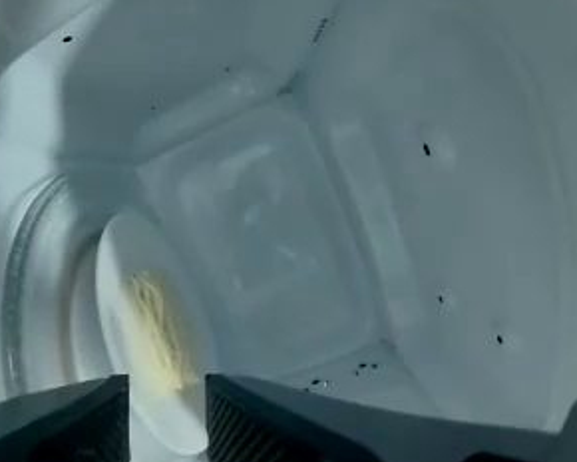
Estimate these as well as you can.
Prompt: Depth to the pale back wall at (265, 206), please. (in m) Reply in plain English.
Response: From where the picture was taken, the pale back wall at (265, 206) is about 0.288 m away.

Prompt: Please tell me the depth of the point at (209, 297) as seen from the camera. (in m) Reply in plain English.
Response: The distance from the camera to the point at (209, 297) is 0.292 m.

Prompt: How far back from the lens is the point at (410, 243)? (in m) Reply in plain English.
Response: The camera sees the point at (410, 243) at a depth of 0.237 m.

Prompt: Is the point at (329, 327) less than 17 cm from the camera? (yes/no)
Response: No

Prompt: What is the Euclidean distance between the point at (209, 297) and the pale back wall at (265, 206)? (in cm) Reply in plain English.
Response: The straight-line distance between the point at (209, 297) and the pale back wall at (265, 206) is 10.7 cm.

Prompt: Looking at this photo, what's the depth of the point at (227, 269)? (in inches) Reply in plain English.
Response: In this image, the depth of the point at (227, 269) is roughly 11.4 in.

